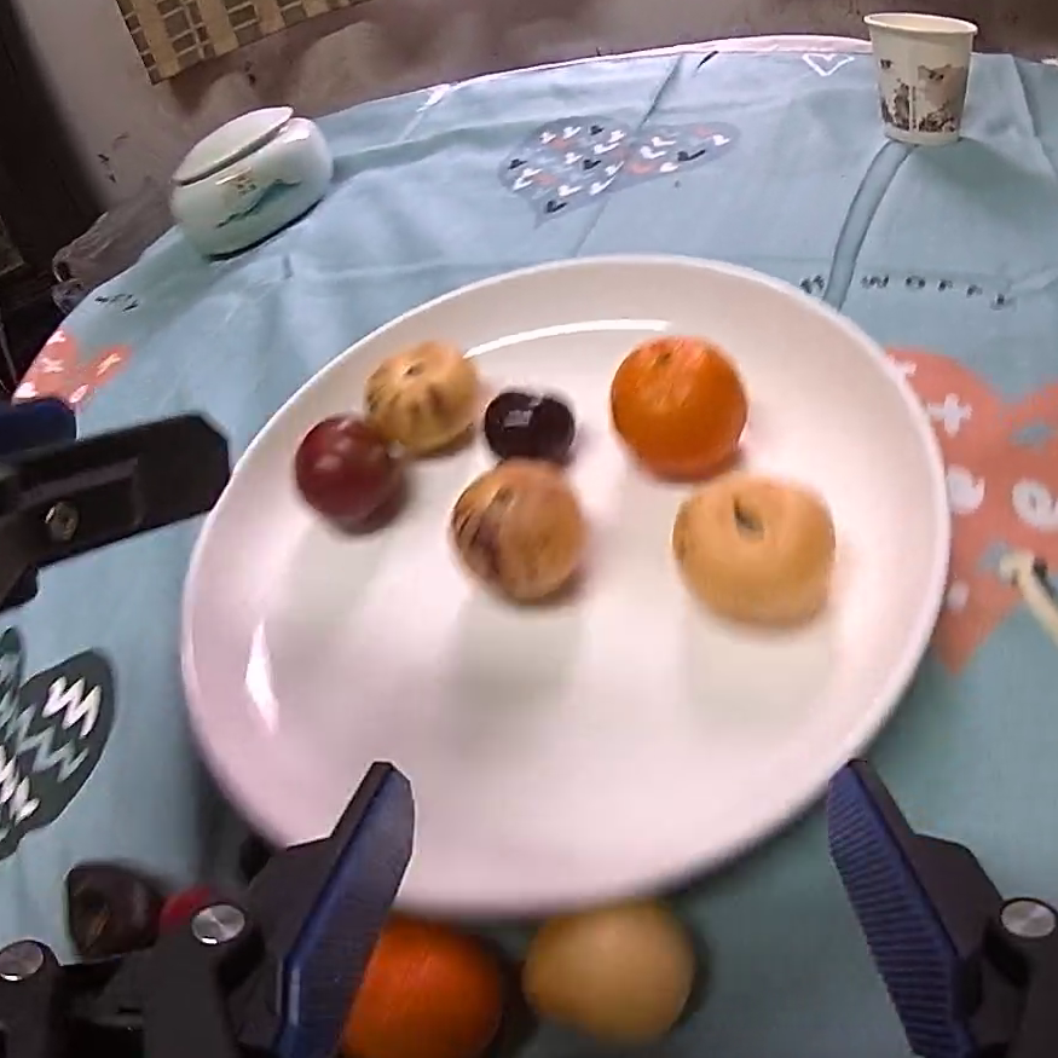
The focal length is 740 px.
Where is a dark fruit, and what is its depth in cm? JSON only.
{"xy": [524, 423], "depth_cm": 25.4}
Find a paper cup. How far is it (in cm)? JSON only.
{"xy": [920, 52], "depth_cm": 33.8}
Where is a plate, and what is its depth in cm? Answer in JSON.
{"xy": [618, 740], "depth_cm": 20.6}
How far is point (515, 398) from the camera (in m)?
0.257
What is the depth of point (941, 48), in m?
0.332
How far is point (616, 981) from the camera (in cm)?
14.7
